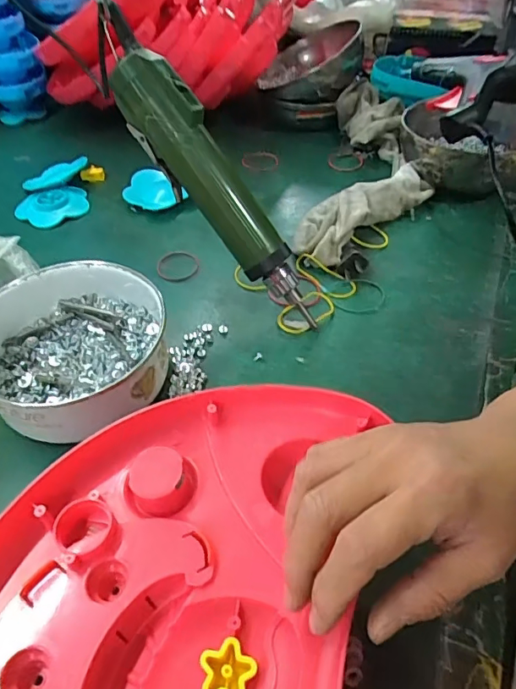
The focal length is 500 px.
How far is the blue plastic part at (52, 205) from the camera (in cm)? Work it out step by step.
Opposite edges: (15, 217), (88, 199)
Actual span parallel to the image plane ~ 8.5 cm
Span in pixels = sqrt((88 - 15)**2 + (217 - 199)**2) = 75 px
Distance = focal length * actual span / span in pixels = 500 * 8.5 / 75 = 56.7 cm
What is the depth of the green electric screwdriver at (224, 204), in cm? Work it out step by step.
Opposite edges: (114, 67), (316, 326)
Actual span parallel to the image plane ~ 26.1 cm
Span in pixels = sqrt((316 - 114)**2 + (326 - 67)**2) = 328 px
Distance = focal length * actual span / span in pixels = 500 * 26.1 / 328 = 39.8 cm
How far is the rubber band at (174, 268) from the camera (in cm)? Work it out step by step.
Opposite edges: (156, 267), (199, 267)
Actual span parallel to the image plane ~ 4.2 cm
Span in pixels = 199 - 156 = 43 px
Distance = focal length * actual span / span in pixels = 500 * 4.2 / 43 = 48.8 cm
